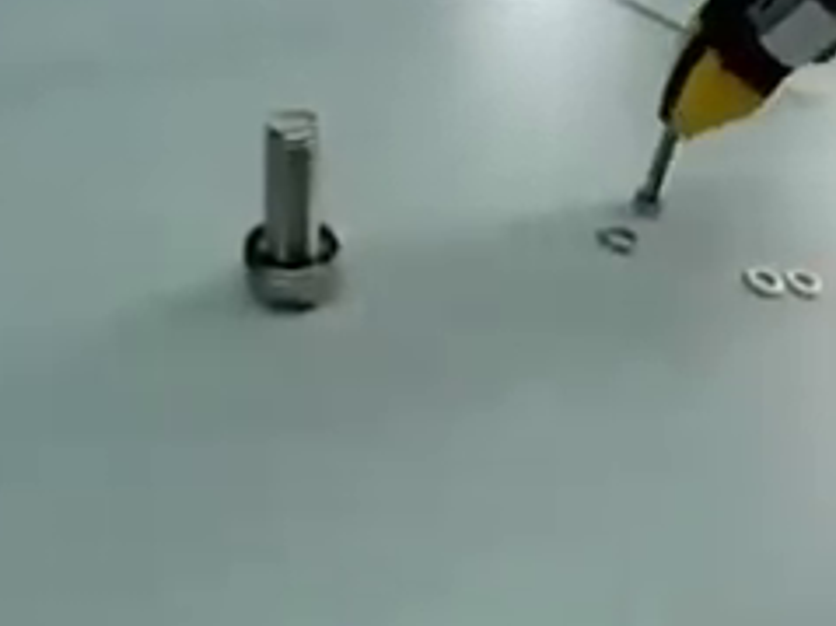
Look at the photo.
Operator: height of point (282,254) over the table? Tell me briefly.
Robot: Its height is 0.021 meters.
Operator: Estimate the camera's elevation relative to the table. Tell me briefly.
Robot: The camera is at 0.178 meters.
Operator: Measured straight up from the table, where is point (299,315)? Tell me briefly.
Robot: Its height is 0.000 meters.
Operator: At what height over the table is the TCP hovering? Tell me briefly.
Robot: I'd estimate 0.059 meters.
